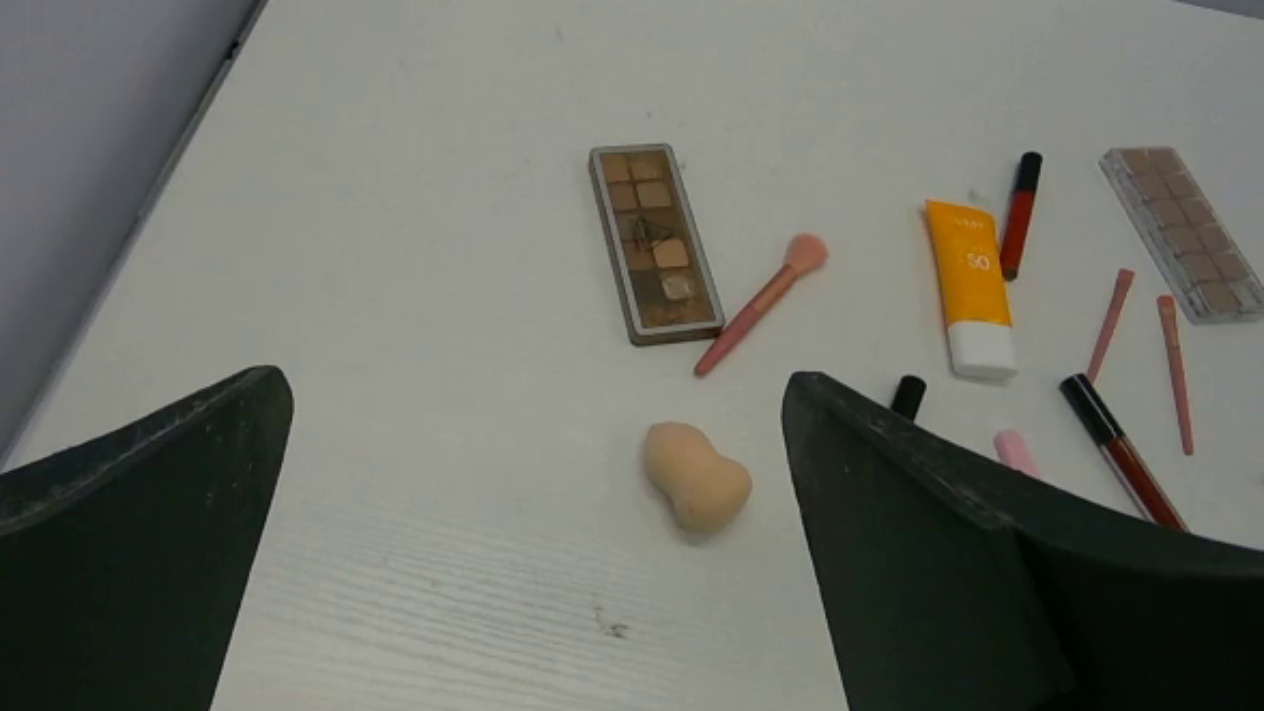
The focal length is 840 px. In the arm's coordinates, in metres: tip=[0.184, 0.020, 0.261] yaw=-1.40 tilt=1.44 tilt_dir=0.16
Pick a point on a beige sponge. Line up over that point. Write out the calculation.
Beige sponge: at (697, 477)
Spot straight below the gripper: (491, 637)
Error right in the picture ≈ 0.089 m
Error up in the picture ≈ 0.066 m
Picture right, in the arm's axes = (cos(yaw), sin(yaw)) = (cos(-1.40), sin(-1.40)) = (0.170, -0.985)
Picture up, in the arm's axes = (-sin(yaw), cos(yaw)) = (0.985, 0.170)
Move = error right × picture right + error up × picture up = 0.089 × (0.170, -0.985) + 0.066 × (0.985, 0.170) = (0.080, -0.076) m
Target = tip + move = (0.184, 0.020) + (0.080, -0.076) = (0.264, -0.056) m
Length of the move = √(0.080² + (-0.076)²) = 0.110 m
Lined up to begin with (within 0.02 m)? 0.110 ≥ 0.02, so no
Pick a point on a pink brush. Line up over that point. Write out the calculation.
Pink brush: at (762, 301)
Spot straight below the gripper: (491, 637)
Error right in the picture ≈ 0.139 m
Error up in the picture ≈ 0.175 m
Picture right, in the arm's axes = (cos(yaw), sin(yaw)) = (cos(-1.40), sin(-1.40)) = (0.170, -0.985)
Picture up, in the arm's axes = (-sin(yaw), cos(yaw)) = (0.985, 0.170)
Move = error right × picture right + error up × picture up = 0.139 × (0.170, -0.985) + 0.175 × (0.985, 0.170) = (0.196, -0.107) m
Target = tip + move = (0.184, 0.020) + (0.196, -0.107) = (0.380, -0.087) m
Length of the move = √(0.196² + (-0.107)²) = 0.223 m
Lined up to begin with (within 0.02 m)? 0.223 ≥ 0.02, so no
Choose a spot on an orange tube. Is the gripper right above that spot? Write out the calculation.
Orange tube: at (968, 286)
Spot straight below the gripper: (491, 637)
Error right in the picture ≈ 0.259 m
Error up in the picture ≈ 0.188 m
Picture right, in the arm's axes = (cos(yaw), sin(yaw)) = (cos(-1.40), sin(-1.40)) = (0.170, -0.985)
Picture up, in the arm's axes = (-sin(yaw), cos(yaw)) = (0.985, 0.170)
Move = error right × picture right + error up × picture up = 0.259 × (0.170, -0.985) + 0.188 × (0.985, 0.170) = (0.229, -0.223) m
Target = tip + move = (0.184, 0.020) + (0.229, -0.223) = (0.413, -0.203) m
Length of the move = √(0.229² + (-0.223)²) = 0.320 m
Lined up (within 0.02 m)? 0.320 ≥ 0.02, so no
